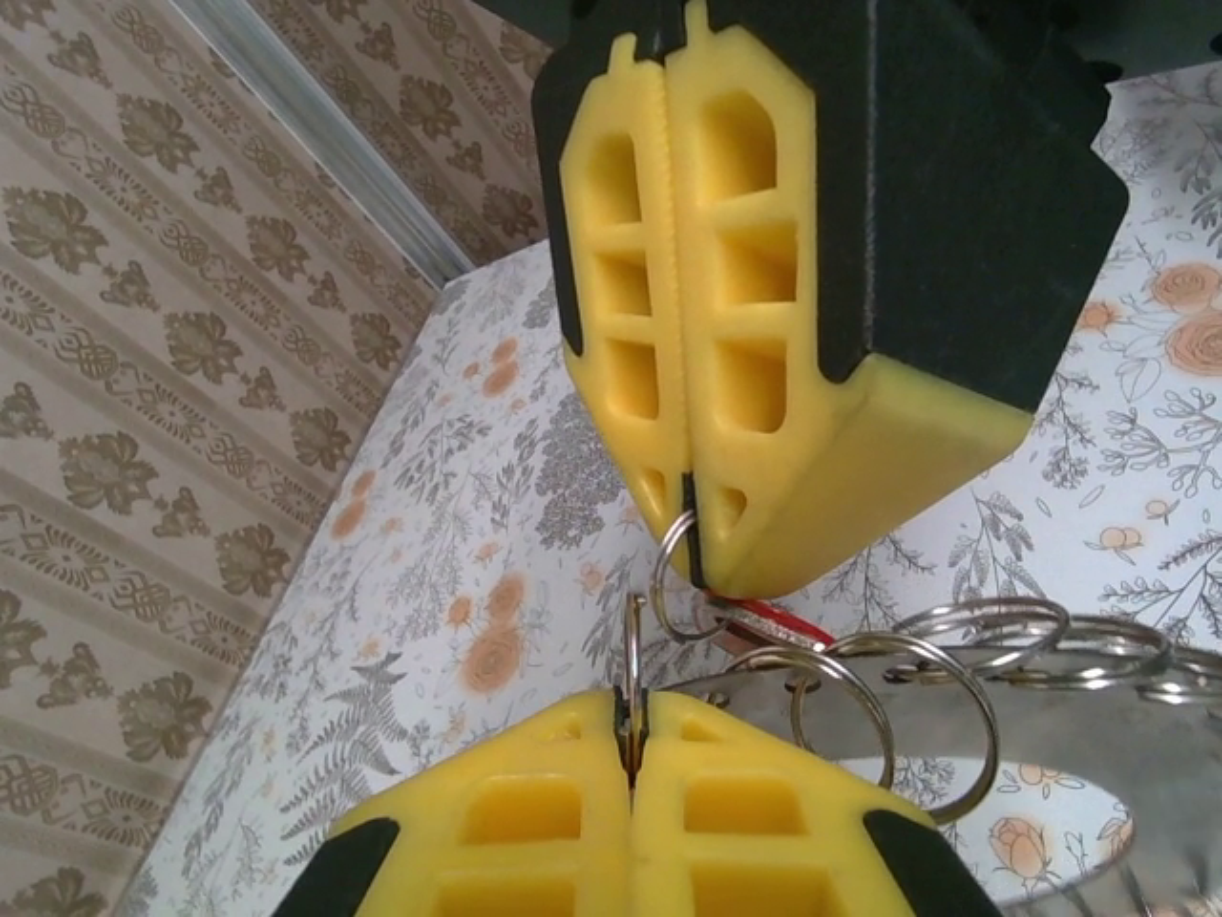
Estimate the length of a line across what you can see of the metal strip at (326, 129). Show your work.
Physical size: about 5.6 cm
Opposite edges: (307, 148), (344, 113)
Size in pixels = sqrt((344 - 307)^2 + (148 - 113)^2) = 51 px
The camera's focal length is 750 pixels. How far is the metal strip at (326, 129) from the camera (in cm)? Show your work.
Distance = focal length * physical size / size in pixels = 750 * 5.6 / 51 = 82.4 cm
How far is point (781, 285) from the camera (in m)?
0.081
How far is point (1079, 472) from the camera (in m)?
0.321
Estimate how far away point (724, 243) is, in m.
0.078
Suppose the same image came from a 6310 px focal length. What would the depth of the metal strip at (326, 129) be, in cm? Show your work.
Distance = focal length * physical size / size in pixels = 6310 * 5.6 / 51 = 692.9 cm
